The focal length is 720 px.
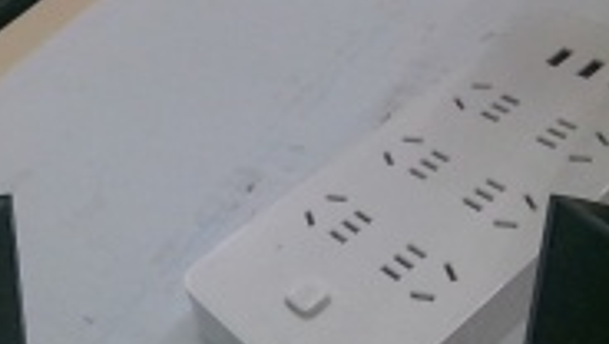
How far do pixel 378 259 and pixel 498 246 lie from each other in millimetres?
40

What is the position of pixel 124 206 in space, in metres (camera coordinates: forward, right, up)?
(0.334, -0.086, -0.016)

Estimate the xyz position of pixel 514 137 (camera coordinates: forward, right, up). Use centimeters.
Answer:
(28.9, 7.9, 1.3)

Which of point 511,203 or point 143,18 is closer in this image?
point 511,203

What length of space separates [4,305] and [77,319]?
205mm

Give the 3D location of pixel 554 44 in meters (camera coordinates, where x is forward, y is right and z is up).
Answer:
(0.328, 0.105, 0.054)

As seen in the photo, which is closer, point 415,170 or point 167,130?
point 415,170

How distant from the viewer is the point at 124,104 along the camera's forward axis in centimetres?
39.5

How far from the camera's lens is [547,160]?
278mm

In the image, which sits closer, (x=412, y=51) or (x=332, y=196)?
(x=332, y=196)

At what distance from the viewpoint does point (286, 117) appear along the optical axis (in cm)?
36.5

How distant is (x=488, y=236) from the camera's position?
0.836ft

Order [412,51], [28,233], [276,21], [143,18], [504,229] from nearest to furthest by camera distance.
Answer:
1. [504,229]
2. [28,233]
3. [412,51]
4. [276,21]
5. [143,18]

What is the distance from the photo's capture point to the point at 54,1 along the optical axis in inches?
21.11

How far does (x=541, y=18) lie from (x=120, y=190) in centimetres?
20.8

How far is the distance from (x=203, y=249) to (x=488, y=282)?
0.400ft

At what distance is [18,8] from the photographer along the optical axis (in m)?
1.08

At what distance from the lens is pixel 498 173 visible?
27.6cm

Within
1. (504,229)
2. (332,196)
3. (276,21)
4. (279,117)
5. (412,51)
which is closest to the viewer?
(504,229)

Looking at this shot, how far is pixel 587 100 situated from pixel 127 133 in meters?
0.22

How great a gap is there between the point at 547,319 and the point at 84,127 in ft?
1.05

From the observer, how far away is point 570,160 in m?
0.28

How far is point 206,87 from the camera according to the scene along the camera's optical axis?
1.296 feet
